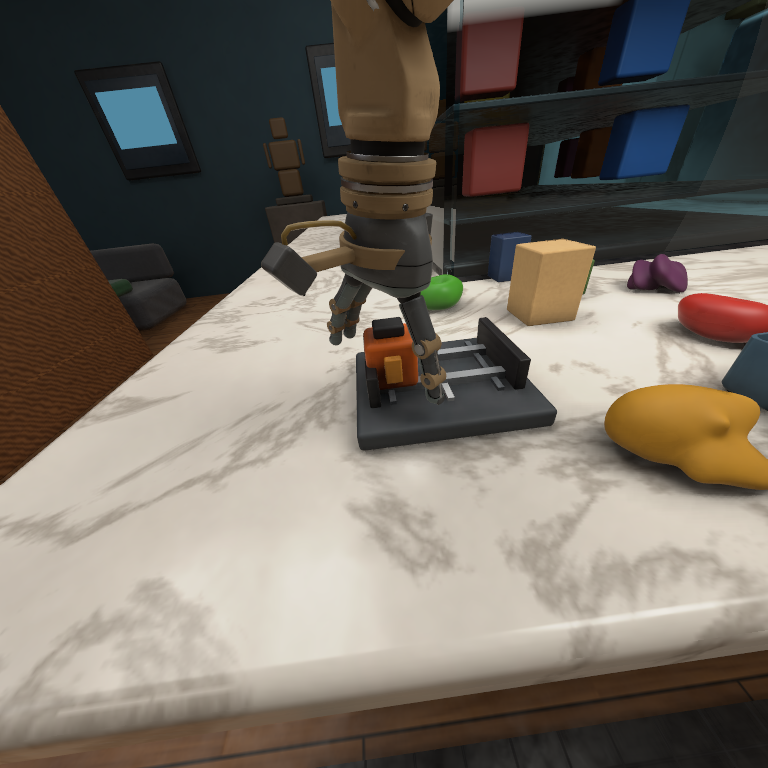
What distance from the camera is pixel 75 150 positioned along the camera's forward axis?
140.83 inches

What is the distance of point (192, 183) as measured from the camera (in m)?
3.853

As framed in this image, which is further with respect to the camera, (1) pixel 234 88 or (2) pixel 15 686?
(1) pixel 234 88

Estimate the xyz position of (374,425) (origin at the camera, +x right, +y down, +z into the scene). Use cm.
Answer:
(-0.9, 3.7, 26.0)

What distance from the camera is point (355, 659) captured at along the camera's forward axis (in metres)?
0.148

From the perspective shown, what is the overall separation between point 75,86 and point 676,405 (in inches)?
231.38

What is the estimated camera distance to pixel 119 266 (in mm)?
3831

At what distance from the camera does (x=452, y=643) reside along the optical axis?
5.89 inches

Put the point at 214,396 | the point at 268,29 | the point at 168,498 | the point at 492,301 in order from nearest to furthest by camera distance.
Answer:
the point at 168,498, the point at 214,396, the point at 492,301, the point at 268,29

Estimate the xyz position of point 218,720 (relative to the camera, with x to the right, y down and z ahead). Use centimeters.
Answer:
(-8.2, 16.7, 14.5)

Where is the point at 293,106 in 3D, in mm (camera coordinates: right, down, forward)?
(-1100, -3372, 3529)

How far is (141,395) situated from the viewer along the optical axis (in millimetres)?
383

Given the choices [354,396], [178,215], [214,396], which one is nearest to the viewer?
[354,396]

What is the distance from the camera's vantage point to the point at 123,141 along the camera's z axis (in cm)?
350.2

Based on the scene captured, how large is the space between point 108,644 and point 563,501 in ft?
0.958

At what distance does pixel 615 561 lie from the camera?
6.79 inches

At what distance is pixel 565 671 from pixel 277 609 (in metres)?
0.158

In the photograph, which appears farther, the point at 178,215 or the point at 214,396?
the point at 178,215

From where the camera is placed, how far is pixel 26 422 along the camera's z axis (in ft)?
5.935

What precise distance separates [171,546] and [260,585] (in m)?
0.080

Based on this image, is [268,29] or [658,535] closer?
[658,535]

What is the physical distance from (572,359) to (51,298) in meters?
3.128

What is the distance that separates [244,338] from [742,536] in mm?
597
